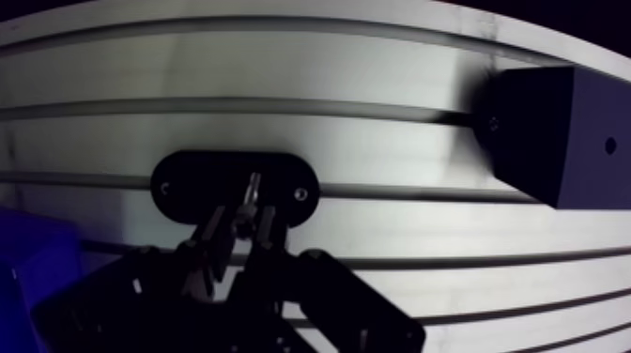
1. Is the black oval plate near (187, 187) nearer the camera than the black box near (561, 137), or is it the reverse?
The nearer one is the black box.
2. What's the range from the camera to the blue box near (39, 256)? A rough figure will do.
17 cm, roughly.
